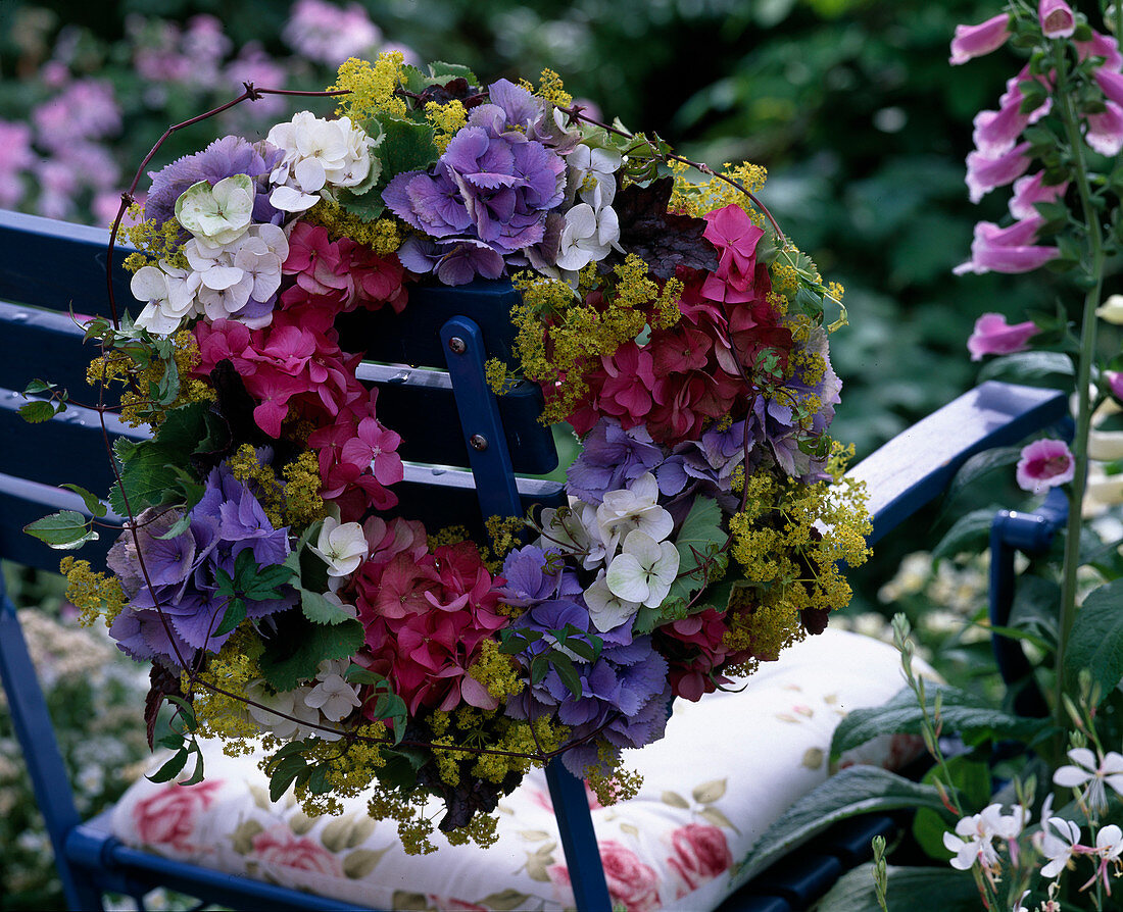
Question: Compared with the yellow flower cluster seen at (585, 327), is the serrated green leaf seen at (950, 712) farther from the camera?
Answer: yes

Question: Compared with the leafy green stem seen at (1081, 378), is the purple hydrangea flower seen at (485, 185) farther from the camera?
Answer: no

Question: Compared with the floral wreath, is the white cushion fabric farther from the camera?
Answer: yes

